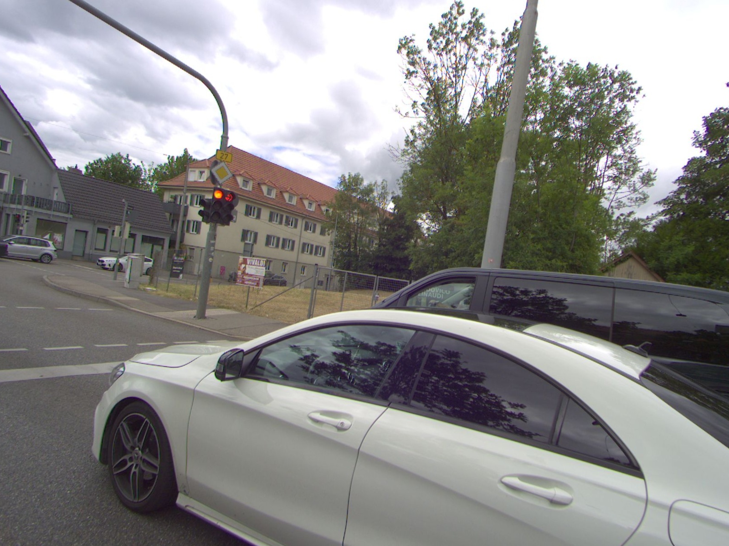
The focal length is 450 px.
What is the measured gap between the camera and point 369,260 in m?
46.7

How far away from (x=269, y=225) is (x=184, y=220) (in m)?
9.50

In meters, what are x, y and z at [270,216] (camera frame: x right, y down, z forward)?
(-11.48, -6.60, 55.79)

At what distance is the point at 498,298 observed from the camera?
4424 mm

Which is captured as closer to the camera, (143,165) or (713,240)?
(713,240)

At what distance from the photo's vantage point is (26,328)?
7.80 meters

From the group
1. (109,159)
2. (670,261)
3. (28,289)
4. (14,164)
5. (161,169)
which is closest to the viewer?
(28,289)

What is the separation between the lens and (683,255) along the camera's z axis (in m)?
19.5

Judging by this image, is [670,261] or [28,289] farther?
[670,261]

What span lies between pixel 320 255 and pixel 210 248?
62.3 feet

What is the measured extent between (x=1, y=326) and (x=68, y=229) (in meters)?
35.1

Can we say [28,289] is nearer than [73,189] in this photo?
Yes

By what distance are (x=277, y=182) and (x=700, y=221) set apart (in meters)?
48.5

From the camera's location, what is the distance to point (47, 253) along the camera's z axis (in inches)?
1222

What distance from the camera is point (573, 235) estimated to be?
1163 centimetres

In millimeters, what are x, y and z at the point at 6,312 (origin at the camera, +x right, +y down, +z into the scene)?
(-7127, 759, 9249)

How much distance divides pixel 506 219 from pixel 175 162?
62.4 meters

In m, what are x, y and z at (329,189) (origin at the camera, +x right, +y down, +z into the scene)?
(-5.45, -12.78, 71.80)

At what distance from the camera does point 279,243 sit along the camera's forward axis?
57589mm

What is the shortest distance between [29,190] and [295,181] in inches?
1245

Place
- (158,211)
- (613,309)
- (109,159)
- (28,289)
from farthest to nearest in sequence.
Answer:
(109,159) > (158,211) > (28,289) > (613,309)

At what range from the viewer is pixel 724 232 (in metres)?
19.6

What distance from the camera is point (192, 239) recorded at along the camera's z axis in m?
50.9
